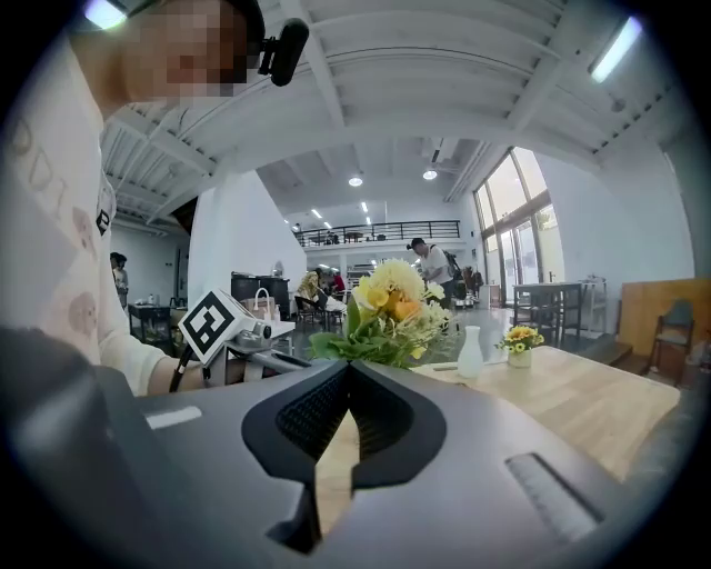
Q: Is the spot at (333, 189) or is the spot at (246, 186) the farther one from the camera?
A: For the spot at (333, 189) versus the spot at (246, 186), the deeper object is the spot at (333, 189).
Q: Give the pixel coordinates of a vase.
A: (471, 352)
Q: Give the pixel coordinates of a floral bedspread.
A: I'd need a view that shows the floral bedspread, and this one doesn't.
